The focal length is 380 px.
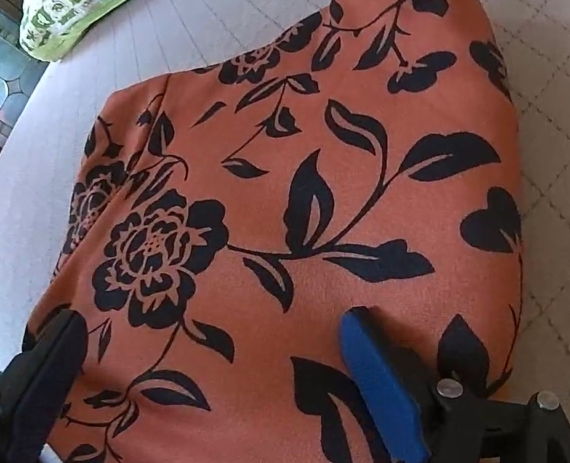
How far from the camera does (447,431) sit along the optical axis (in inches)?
2.69

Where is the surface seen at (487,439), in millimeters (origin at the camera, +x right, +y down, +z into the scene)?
(48, 46, 67)

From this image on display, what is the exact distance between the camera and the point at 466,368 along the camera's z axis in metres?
0.100

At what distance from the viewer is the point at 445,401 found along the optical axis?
77 millimetres

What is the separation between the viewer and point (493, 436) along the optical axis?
0.067m

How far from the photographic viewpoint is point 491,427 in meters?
0.068

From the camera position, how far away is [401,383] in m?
0.086

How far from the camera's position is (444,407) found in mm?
76

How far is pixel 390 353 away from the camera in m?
0.098

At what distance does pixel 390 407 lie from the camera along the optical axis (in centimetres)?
8.8
